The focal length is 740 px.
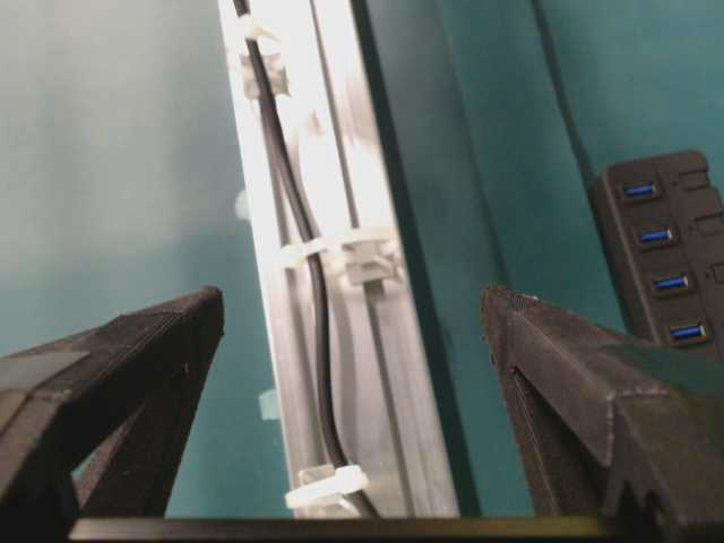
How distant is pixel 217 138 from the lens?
0.352m

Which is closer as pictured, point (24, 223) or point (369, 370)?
point (369, 370)

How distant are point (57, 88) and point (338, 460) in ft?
0.786

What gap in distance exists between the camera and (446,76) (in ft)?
1.168

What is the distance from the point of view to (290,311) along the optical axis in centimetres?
29.8

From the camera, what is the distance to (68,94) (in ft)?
1.200

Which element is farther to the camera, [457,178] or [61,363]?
[457,178]

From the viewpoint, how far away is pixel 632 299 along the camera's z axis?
306 mm

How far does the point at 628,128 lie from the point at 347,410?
0.187m

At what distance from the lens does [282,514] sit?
0.299m

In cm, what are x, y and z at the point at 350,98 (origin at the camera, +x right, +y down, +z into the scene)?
(-0.3, -8.1, 32.5)

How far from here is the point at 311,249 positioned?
27.8 cm

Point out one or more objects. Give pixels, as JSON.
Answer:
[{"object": "cable", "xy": [319, 318]}]

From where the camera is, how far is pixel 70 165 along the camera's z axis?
35.3cm

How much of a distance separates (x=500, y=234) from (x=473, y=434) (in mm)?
90

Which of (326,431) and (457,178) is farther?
(457,178)

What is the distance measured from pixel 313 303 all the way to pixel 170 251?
8.0cm

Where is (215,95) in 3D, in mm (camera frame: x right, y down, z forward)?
(-70, -91, 360)
